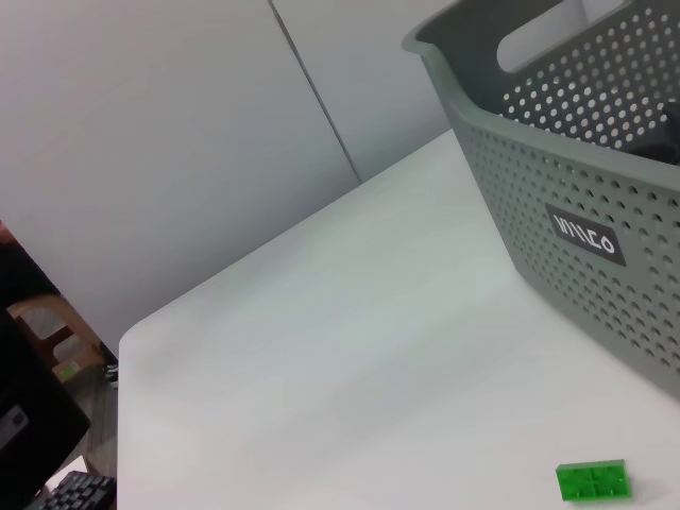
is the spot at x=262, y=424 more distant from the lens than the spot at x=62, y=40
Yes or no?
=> no
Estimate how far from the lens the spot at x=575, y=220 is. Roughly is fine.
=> 13 in
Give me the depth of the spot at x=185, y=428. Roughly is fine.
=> 21 in
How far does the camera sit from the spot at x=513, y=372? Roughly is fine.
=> 16 in
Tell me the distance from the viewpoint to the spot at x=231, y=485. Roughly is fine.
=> 18 in
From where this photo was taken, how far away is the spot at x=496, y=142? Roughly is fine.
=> 14 in
